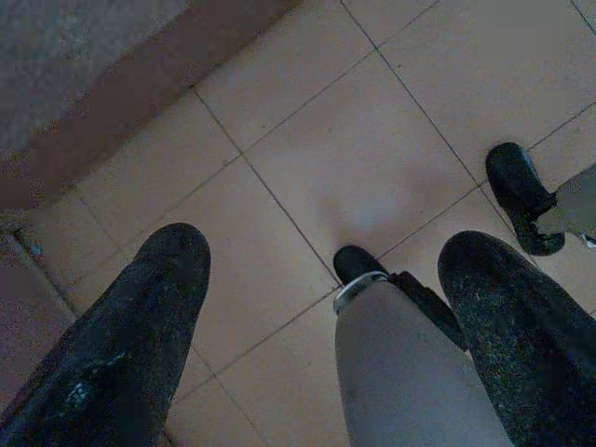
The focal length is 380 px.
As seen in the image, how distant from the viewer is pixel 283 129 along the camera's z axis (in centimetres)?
64.1

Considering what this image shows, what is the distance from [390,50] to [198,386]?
2.233 ft

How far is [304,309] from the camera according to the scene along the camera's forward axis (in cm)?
66.4

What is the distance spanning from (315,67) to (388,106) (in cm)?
13.9

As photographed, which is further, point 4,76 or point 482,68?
point 482,68

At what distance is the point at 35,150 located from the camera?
18.96 inches

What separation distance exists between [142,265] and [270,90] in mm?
606

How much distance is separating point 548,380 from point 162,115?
68.4 cm

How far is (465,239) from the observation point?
0.095m

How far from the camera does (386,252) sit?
64.7 centimetres

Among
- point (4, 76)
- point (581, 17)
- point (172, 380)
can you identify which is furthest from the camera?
point (581, 17)

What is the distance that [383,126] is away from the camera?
629mm

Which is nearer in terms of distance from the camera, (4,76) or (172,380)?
(172,380)

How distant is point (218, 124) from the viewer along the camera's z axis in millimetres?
647

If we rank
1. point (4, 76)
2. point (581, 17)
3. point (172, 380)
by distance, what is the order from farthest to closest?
point (581, 17), point (4, 76), point (172, 380)

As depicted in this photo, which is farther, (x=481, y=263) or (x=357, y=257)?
(x=357, y=257)

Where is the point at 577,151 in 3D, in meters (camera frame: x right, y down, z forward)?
(0.454, -0.118, 0.614)

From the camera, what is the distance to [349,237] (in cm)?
64.8

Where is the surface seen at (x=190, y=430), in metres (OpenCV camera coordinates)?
(-0.206, 0.386, 0.697)

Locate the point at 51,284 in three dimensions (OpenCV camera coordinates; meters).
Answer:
(-0.442, 0.109, 0.663)

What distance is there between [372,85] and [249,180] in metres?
0.261

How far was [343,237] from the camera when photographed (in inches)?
25.54

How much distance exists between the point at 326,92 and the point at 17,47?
426mm
